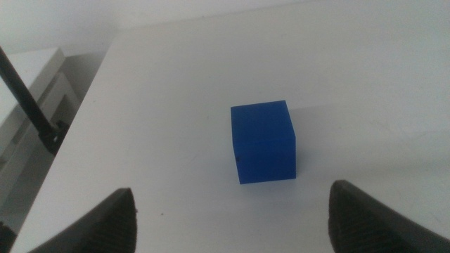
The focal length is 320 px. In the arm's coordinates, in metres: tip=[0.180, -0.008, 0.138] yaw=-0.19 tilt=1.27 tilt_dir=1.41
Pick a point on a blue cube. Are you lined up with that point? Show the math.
Blue cube: pixel (261, 143)
Where the gripper would land if it went straight down: below the picture
Offset right in the picture: about 0.017 m
Offset up in the picture: about 0.101 m
Picture right, in the arm's axes = (cos(yaw), sin(yaw)) = (cos(-0.19), sin(-0.19)) = (0.982, -0.189)
Picture up, in the arm's axes = (-sin(yaw), cos(yaw)) = (0.189, 0.982)
Move = offset right * picture right + offset up * picture up = 0.017 * (0.982, -0.189) + 0.101 * (0.189, 0.982) = (0.036, 0.096) m
Goal = tip + move = (0.180, -0.008) + (0.036, 0.096) = (0.216, 0.088) m
Length of the move = sqrt(0.036^2 + 0.096^2) = 0.103 m
Lined up (within 0.02 m)? 0.103 >= 0.02, so no
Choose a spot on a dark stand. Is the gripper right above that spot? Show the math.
Dark stand: pixel (31, 105)
Where the gripper would land if it went straight down: below the picture
Offset right in the picture: about -0.275 m
Offset up in the picture: about 0.280 m
Picture right, in the arm's axes = (cos(yaw), sin(yaw)) = (cos(-0.19), sin(-0.19)) = (0.982, -0.189)
Picture up, in the arm's axes = (-sin(yaw), cos(yaw)) = (0.189, 0.982)
Move = offset right * picture right + offset up * picture up = -0.275 * (0.982, -0.189) + 0.280 * (0.189, 0.982) = (-0.217, 0.327) m
Goal = tip + move = (0.180, -0.008) + (-0.217, 0.327) = (-0.037, 0.319) m
Length of the move = sqrt((-0.217)^2 + 0.327^2) = 0.392 m
Lined up (within 0.02 m)? 0.392 >= 0.02, so no
